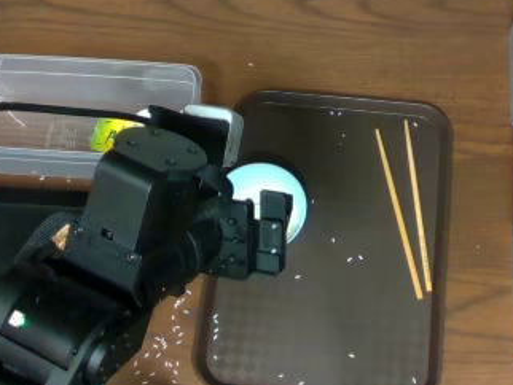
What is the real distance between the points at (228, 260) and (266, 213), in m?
0.046
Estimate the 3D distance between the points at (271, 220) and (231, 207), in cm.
3.7
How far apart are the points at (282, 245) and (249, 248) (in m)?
0.030
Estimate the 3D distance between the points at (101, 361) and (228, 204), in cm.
17.1
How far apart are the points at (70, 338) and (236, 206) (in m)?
0.175
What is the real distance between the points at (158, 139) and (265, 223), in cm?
12.9
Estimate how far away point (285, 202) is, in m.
0.552
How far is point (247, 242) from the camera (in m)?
0.543
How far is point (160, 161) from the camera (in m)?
0.432
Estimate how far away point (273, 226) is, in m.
0.555
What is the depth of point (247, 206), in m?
0.534
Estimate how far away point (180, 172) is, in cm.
42.9
